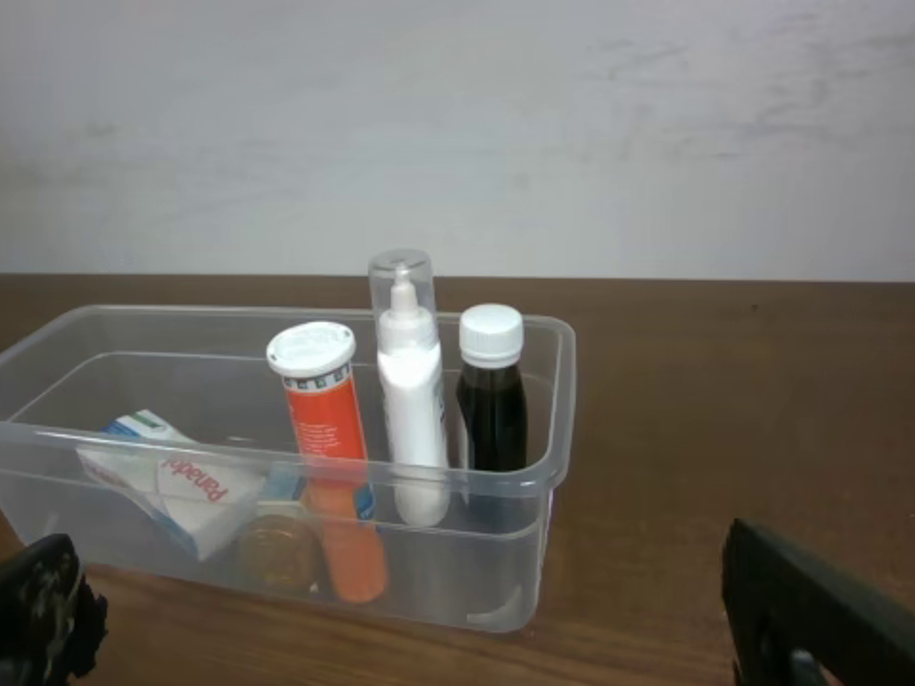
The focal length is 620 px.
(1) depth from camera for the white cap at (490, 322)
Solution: approximately 0.290 meters
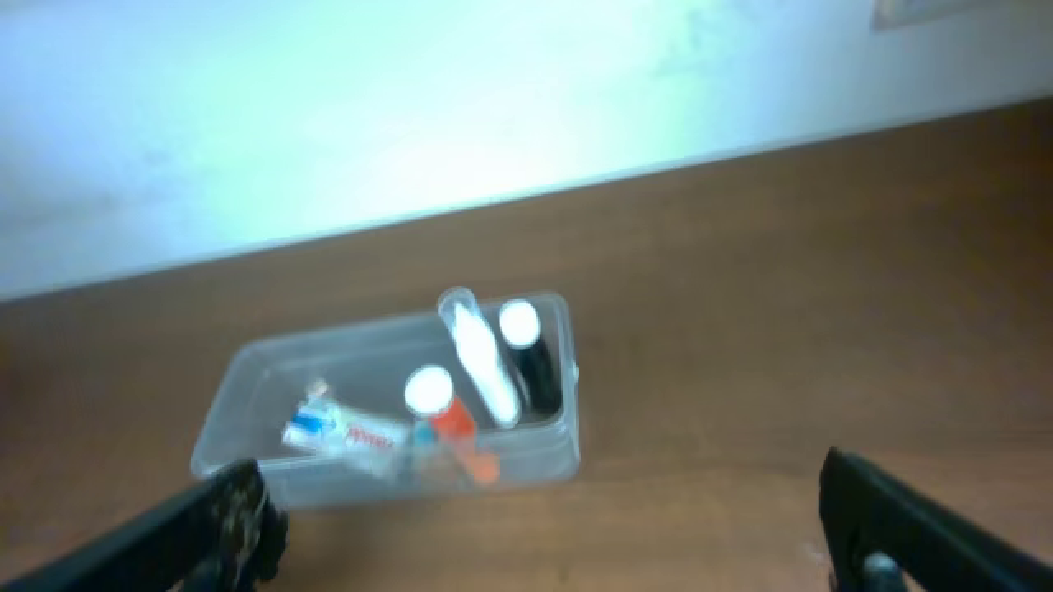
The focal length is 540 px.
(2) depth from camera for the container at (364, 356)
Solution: approximately 0.520 meters
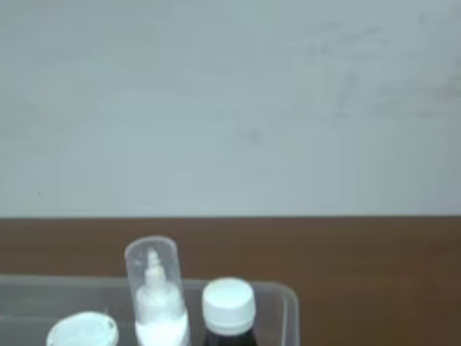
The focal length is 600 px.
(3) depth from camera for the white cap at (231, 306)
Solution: approximately 0.332 meters
